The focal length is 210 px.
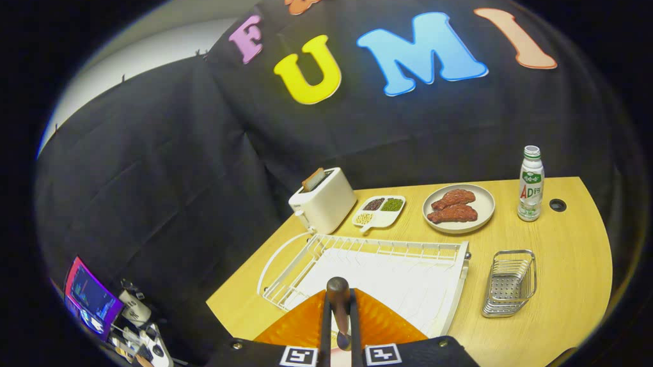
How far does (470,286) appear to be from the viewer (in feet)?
0.86

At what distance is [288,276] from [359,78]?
0.77 metres

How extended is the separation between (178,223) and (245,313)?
69.8cm

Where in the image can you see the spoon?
[339, 304]

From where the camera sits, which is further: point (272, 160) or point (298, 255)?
point (272, 160)

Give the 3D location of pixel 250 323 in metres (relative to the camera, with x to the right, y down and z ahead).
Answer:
(-0.211, 0.406, 0.401)

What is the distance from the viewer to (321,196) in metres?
0.65

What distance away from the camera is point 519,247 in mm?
266

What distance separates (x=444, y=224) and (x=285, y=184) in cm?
91.9

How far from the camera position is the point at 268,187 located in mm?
1251

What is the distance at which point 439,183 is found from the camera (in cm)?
68.8

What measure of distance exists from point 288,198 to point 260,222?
0.774ft

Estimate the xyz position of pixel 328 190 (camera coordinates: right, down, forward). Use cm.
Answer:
(0.6, 2.4, 67.9)

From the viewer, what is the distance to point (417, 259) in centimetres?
38.7

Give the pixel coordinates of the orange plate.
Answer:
(310,325)

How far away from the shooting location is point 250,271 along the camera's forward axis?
0.66 meters

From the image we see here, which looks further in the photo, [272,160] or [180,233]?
[272,160]

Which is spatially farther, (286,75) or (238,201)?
(238,201)

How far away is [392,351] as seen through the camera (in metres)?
0.05
